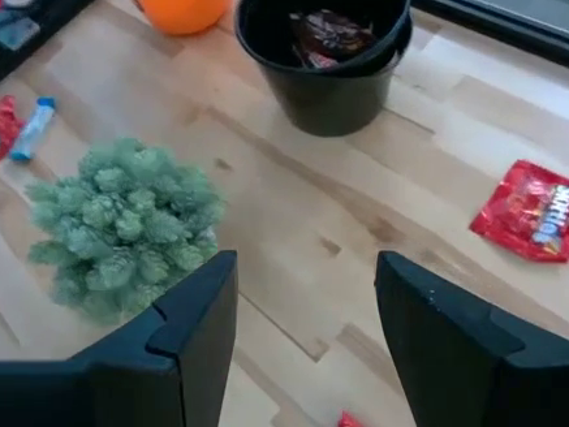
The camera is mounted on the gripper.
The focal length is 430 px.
**Please say distance from gripper finger tip until the red candy at (538, 198). Measure in centimetres. Digits only.**
30

